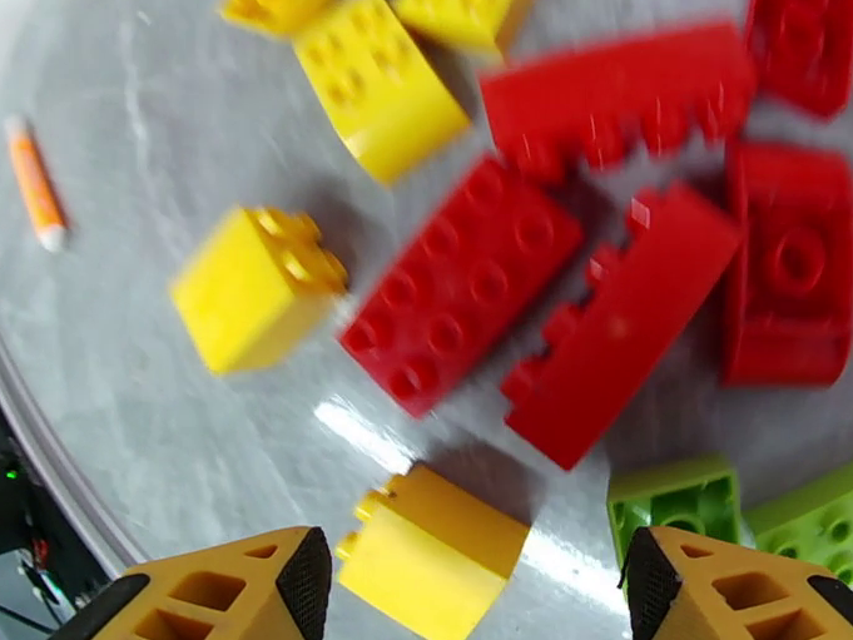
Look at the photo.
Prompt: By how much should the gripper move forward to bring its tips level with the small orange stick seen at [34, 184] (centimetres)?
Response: Approx. 15.1cm.

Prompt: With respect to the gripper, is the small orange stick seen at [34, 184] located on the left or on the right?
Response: Left.

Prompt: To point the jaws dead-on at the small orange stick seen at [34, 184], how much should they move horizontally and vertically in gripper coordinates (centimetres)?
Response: 24.6cm left, 4.3cm up.

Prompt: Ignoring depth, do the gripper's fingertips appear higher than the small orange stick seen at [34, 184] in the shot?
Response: No.

